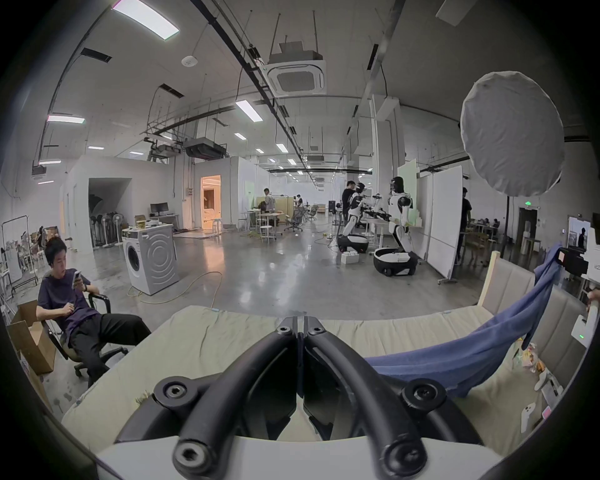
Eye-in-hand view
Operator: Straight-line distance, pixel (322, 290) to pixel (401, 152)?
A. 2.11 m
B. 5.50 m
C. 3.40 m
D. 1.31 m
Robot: B. 5.50 m
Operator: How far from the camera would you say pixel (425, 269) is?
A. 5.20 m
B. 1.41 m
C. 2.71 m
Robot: C. 2.71 m
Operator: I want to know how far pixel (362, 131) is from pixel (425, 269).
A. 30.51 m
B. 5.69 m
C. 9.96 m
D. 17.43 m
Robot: B. 5.69 m
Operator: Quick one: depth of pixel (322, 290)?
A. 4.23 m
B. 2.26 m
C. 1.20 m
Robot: B. 2.26 m
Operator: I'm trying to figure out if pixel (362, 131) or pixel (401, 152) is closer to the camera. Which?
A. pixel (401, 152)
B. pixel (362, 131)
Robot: A. pixel (401, 152)
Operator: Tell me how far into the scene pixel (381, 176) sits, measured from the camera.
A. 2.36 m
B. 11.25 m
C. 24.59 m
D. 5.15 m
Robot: D. 5.15 m
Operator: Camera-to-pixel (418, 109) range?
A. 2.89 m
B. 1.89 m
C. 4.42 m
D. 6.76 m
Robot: C. 4.42 m
